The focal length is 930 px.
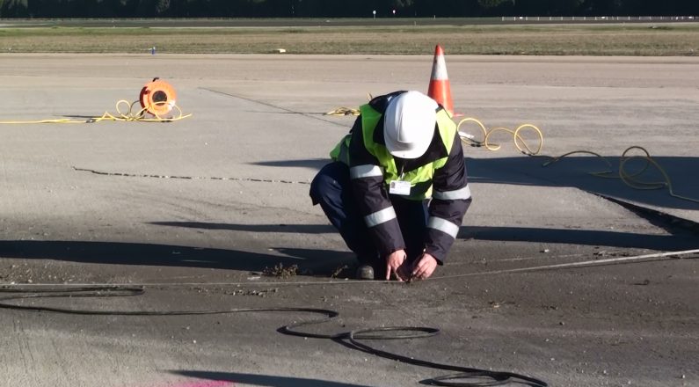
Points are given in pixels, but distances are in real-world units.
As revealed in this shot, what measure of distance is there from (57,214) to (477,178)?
160 inches

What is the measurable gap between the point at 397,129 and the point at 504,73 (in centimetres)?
2019

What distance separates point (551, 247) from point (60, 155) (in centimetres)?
632

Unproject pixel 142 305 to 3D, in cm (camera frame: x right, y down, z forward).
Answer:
(-117, 64, 529)

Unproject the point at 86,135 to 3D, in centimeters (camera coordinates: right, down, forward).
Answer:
(-350, -78, 1241)

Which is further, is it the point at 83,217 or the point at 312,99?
the point at 312,99

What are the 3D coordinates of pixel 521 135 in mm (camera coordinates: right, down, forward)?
(2306, -782, 12469)

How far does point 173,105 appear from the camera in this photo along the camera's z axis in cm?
1442

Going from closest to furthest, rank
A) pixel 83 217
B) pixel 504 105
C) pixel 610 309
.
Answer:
pixel 610 309, pixel 83 217, pixel 504 105

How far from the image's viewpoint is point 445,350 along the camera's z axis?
455cm

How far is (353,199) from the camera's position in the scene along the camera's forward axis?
5562 millimetres

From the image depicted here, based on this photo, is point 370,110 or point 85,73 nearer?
point 370,110

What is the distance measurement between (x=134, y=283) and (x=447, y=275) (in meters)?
1.95

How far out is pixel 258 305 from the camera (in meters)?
5.26

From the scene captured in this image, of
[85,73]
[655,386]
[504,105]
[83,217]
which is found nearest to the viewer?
[655,386]

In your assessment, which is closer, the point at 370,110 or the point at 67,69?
the point at 370,110

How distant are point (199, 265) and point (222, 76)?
18.4 meters

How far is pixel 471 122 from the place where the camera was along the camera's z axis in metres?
13.7

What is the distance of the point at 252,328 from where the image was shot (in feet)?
16.0

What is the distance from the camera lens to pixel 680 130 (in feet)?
41.4

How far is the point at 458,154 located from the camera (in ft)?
17.5

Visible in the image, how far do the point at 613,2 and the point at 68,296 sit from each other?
262 ft

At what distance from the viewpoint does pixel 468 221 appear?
7.52 metres
